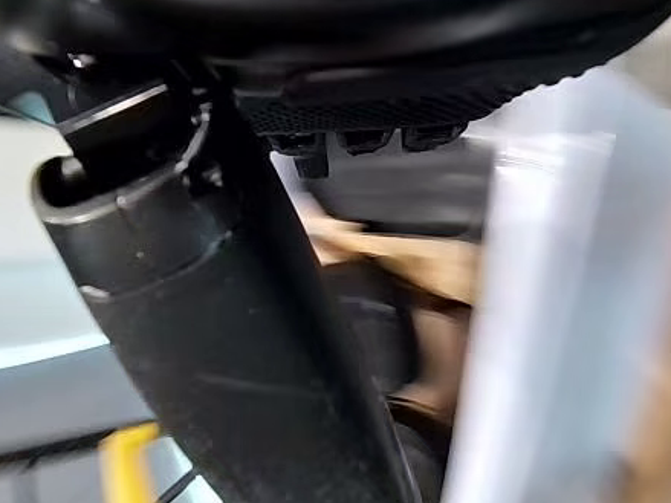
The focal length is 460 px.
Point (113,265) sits 6.3cm from the camera.
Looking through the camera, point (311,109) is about 7.5cm away.
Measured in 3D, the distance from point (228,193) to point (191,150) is 0.8cm.
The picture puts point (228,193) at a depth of 6.5cm.
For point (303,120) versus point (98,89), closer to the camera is point (98,89).
